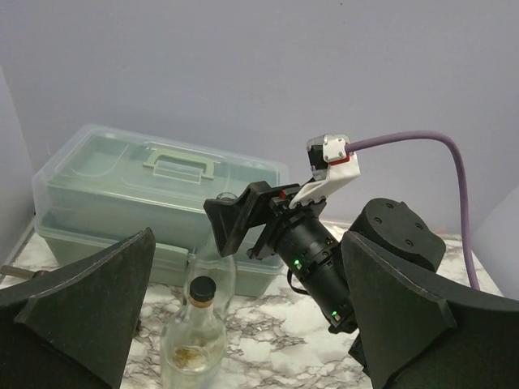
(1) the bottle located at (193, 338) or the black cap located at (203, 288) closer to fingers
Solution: the black cap
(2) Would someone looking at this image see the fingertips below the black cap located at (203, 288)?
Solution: no
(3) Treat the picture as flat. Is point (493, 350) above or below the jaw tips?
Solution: below
